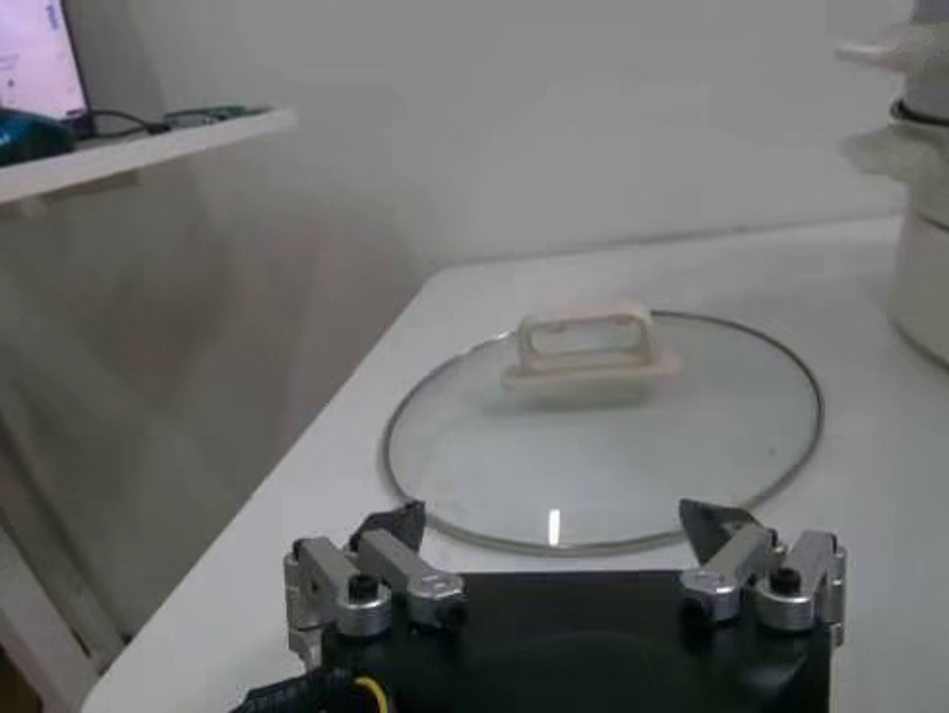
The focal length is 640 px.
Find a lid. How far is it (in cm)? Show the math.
Position in the image: (607, 415)
Edges: (383, 452), (820, 406)
Apparent size = sqrt((820 - 383)**2 + (452 - 406)**2) = 439 px
Real size ~ 27.4 cm
Depth = focal length * real size / apparent size = 640 * 27.4 / 439 = 39.9 cm
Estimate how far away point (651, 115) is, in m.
0.672
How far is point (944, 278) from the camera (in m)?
0.374
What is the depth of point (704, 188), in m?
0.697
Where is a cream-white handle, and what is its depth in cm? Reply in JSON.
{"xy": [917, 47], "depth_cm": 33.8}
